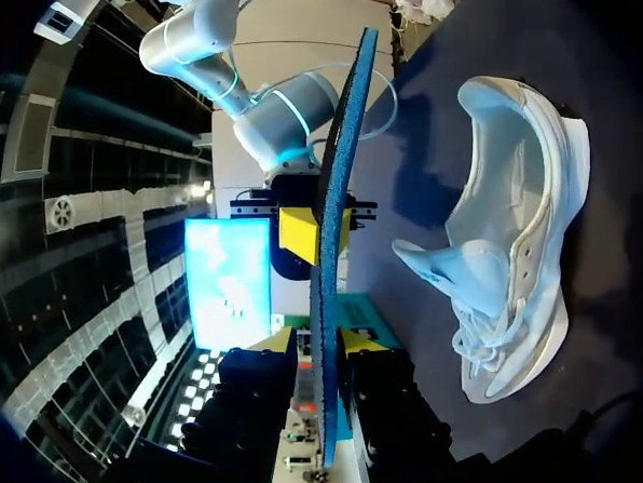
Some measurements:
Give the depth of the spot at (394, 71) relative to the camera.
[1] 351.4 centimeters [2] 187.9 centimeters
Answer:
[2]
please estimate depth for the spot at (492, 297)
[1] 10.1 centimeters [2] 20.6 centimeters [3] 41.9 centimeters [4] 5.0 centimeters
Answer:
[1]
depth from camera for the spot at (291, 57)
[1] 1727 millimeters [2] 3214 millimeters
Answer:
[1]
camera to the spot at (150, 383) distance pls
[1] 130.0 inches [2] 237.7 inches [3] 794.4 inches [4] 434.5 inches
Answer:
[1]
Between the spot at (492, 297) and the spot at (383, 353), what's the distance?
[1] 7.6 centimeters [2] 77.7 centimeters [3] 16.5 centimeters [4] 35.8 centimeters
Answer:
[1]
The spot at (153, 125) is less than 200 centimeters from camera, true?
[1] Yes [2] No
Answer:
[2]
